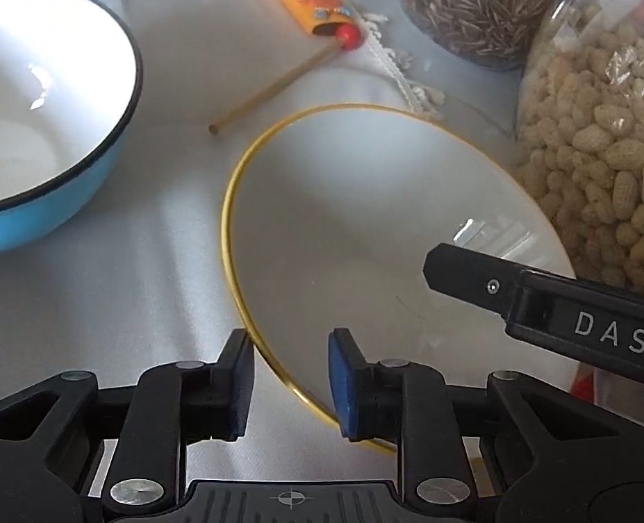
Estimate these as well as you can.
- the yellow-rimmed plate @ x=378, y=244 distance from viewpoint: 218 mm
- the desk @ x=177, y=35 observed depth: 311 mm
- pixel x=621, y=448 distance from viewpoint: 68 mm
